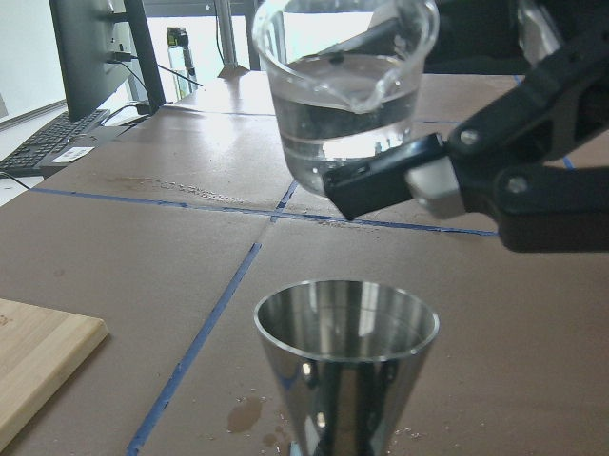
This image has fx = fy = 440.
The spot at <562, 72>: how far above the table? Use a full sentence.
The spot at <562, 72> is 10.3 inches above the table.
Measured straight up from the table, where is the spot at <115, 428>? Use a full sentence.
The spot at <115, 428> is 0.0 inches above the table.
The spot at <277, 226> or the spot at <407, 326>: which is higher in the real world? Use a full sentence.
The one that's higher is the spot at <407, 326>.
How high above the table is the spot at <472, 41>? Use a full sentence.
Measured up from the table, the spot at <472, 41> is at 10.3 inches.
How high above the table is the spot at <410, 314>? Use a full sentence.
Measured up from the table, the spot at <410, 314> is at 6.3 inches.
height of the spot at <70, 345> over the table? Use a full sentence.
Relative to the table, the height of the spot at <70, 345> is 0.7 inches.
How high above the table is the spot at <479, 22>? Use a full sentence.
Measured up from the table, the spot at <479, 22> is at 10.5 inches.
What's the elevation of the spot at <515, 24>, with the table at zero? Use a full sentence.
Measured up from the table, the spot at <515, 24> is at 10.5 inches.
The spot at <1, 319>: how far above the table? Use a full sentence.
The spot at <1, 319> is 0.8 inches above the table.
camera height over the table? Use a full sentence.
The lens's height over the table is 11.5 inches.
